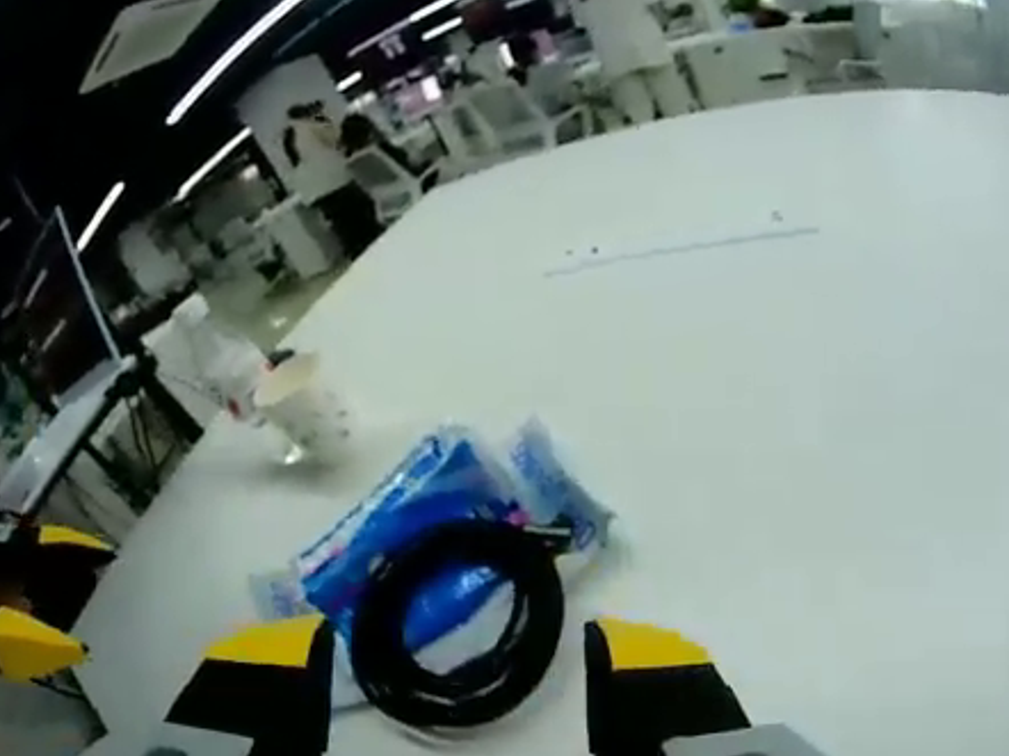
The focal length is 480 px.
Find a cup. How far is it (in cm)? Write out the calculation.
Location: (295, 400)
Edges: (279, 428), (334, 395)
Apparent span = √((334 - 279)² + (428 - 395)²) = 64 px
Actual span ≈ 5.2 cm
Depth = focal length · actual span / apparent span = 480 · 5.2 / 64 = 39.0 cm
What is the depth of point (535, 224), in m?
0.62
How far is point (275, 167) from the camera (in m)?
4.47
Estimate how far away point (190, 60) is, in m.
3.31
